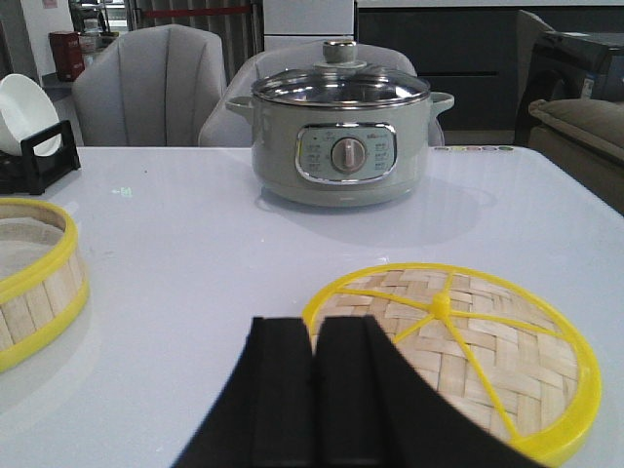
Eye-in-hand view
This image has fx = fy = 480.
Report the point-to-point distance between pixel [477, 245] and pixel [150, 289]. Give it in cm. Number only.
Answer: 35.1
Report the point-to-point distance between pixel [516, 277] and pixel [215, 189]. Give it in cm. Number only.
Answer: 41.6
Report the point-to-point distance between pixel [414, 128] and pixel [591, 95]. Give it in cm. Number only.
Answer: 138.1
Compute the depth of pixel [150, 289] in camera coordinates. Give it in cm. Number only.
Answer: 46.4
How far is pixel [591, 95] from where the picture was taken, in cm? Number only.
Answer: 164.8
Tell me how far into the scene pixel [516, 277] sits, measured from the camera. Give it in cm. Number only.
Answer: 48.1
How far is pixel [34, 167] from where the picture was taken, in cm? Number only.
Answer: 66.9
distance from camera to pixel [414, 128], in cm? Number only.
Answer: 59.2
